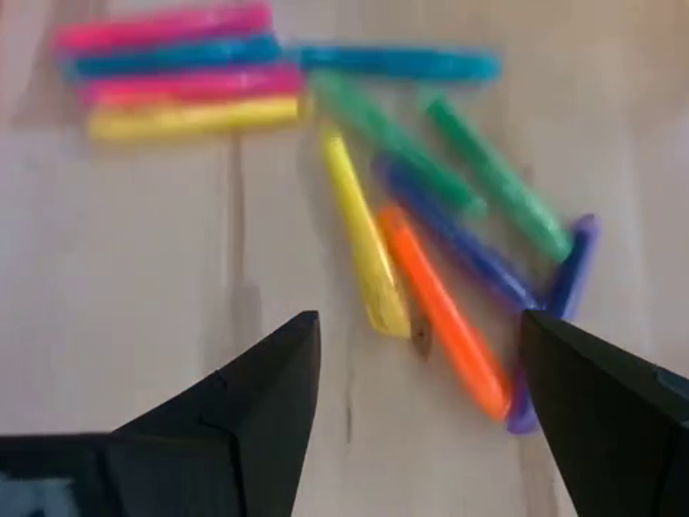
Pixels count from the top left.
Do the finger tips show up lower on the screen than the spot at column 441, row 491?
No.
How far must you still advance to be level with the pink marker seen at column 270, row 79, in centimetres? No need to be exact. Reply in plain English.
The gripper's remaining advance to be level with the pink marker seen at column 270, row 79 is 10 centimeters.
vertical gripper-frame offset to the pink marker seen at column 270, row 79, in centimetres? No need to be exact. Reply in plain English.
In the end effector frame, the vertical misalignment between the approach axis and the pink marker seen at column 270, row 79 is 6 centimeters up.
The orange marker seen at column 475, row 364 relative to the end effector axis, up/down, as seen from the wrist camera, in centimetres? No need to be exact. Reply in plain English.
The up/down offset of the orange marker seen at column 475, row 364 from the tool axis, in the gripper's frame, is 4 centimeters down.
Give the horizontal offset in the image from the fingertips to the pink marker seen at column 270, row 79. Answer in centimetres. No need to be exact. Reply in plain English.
The side offset from the fingertips to the pink marker seen at column 270, row 79 works out to 6 centimeters to the left.
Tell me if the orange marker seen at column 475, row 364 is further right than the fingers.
yes
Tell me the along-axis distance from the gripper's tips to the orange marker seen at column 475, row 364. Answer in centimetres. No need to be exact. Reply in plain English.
Only counting the approach direction, the orange marker seen at column 475, row 364 is forward of the fingertip plane by 5 centimeters.
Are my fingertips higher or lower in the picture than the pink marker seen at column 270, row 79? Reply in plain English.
In the picture, the fingertips appear lower than the pink marker seen at column 270, row 79.
